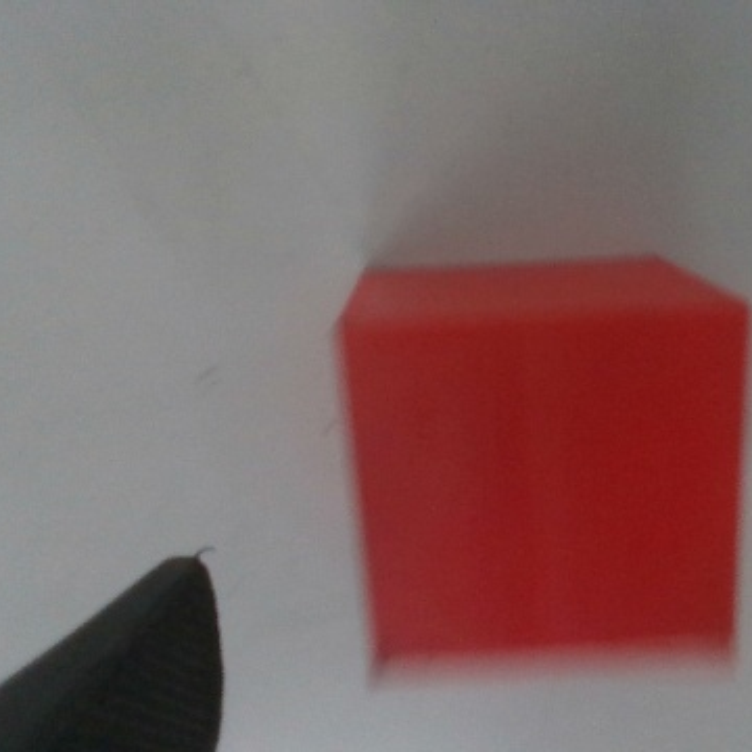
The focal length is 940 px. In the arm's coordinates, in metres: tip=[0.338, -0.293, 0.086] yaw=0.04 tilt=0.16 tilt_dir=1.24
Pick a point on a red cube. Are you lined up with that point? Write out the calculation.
Red cube: at (537, 471)
Where the gripper would land: (501, 537)
Gap right in the picture ≈ 0.005 m
Gap up in the picture ≈ 0.011 m
Picture right, in the arm's axes = (cos(yaw), sin(yaw)) = (cos(0.04), sin(0.04)) = (0.999, 0.040)
Picture up, in the arm's axes = (-sin(yaw), cos(yaw)) = (-0.040, 0.999)
Move = gap right × picture right + gap up × picture up = 0.005 × (0.999, 0.040) + 0.011 × (-0.040, 0.999) = (0.005, 0.011) m
Target = tip + move = (0.338, -0.293) + (0.005, 0.011) = (0.343, -0.282) m
Distance to move = √(0.005² + 0.011²) = 0.012 m
Lined up (within 0.02 m)? 0.012 < 0.02, so yes
